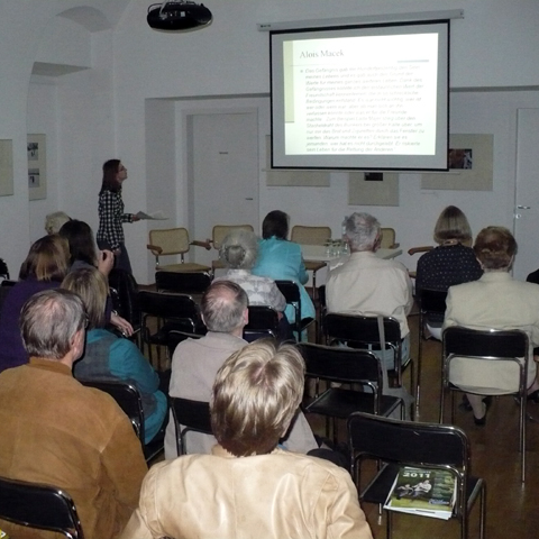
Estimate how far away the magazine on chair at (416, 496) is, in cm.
285.9
